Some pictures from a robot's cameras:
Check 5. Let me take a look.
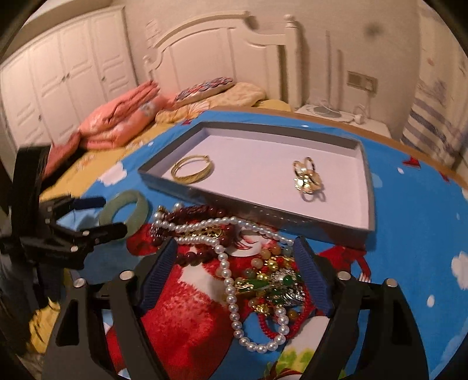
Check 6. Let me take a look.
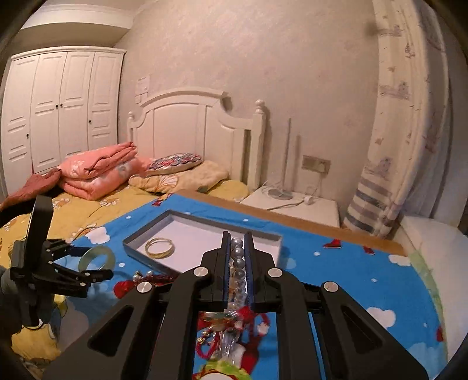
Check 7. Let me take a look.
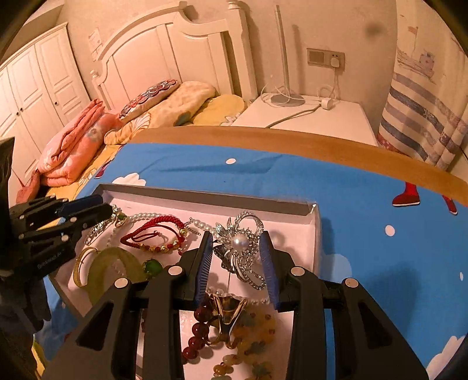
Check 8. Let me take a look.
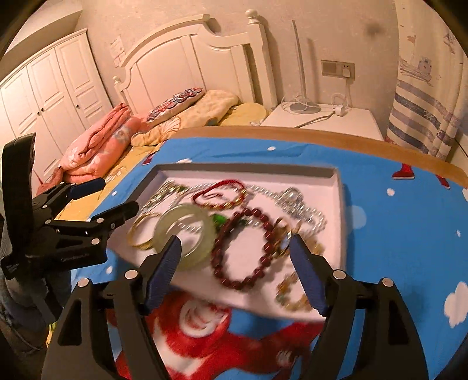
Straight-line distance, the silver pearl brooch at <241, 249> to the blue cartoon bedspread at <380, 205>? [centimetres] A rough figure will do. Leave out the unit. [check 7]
16
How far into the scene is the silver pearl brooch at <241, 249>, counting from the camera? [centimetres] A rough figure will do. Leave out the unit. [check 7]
12
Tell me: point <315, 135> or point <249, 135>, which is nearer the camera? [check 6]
point <315, 135>
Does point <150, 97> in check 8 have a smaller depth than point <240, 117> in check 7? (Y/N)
N
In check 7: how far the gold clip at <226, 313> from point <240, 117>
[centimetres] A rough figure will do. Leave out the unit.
69
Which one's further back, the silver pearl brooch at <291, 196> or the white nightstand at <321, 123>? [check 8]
white nightstand
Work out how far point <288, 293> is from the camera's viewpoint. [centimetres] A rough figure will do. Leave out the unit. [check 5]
11
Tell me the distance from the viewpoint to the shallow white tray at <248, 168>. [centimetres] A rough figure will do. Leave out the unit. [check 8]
24
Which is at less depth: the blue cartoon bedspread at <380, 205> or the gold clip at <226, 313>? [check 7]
gold clip
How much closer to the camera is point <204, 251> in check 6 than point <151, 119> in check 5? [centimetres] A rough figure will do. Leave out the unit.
68
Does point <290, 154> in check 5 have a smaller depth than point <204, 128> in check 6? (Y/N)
Y
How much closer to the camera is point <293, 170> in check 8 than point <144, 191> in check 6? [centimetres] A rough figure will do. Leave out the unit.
83
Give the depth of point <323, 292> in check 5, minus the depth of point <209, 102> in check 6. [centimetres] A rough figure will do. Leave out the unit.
-112
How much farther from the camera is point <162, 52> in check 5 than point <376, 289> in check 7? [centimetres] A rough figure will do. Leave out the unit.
108
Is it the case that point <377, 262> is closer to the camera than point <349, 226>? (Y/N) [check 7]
Y
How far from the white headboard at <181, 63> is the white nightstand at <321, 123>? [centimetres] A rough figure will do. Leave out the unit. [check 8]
96
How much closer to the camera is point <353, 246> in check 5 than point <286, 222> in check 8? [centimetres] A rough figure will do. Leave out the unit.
6
